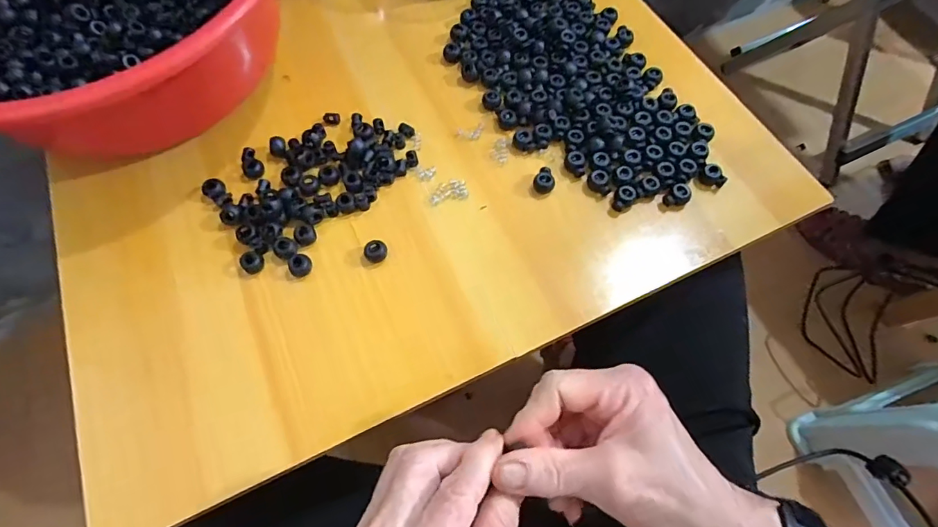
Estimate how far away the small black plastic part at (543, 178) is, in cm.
38.9
